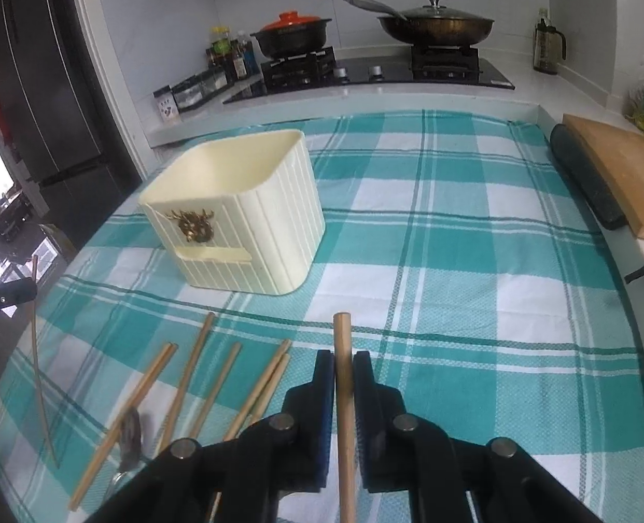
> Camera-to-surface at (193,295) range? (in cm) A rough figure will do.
about 35cm
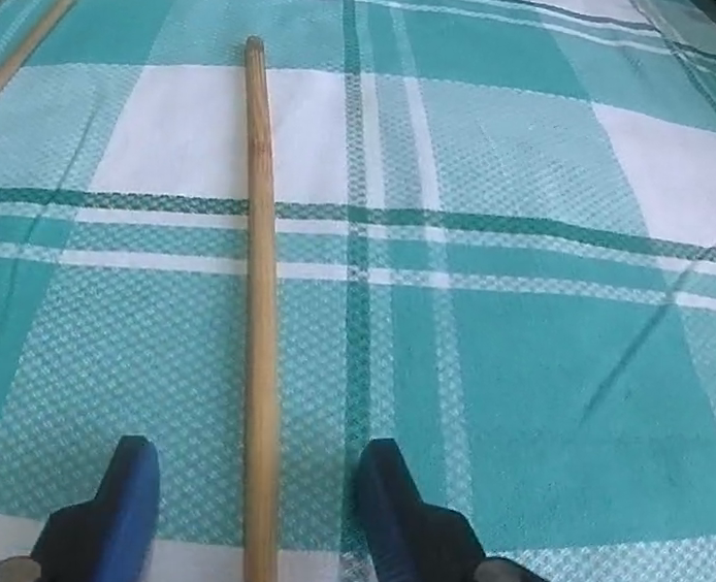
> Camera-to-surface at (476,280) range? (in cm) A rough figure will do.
about 17cm
